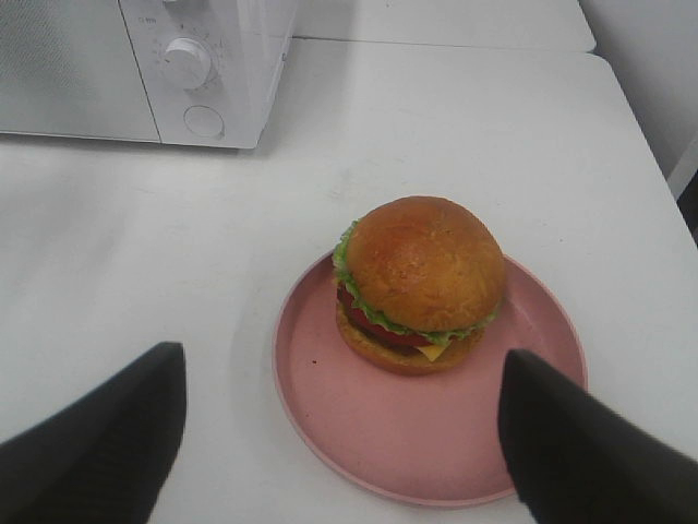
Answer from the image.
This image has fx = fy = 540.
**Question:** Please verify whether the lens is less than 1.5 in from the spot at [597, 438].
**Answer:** no

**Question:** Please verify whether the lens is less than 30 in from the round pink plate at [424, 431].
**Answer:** yes

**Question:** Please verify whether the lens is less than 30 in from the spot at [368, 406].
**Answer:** yes

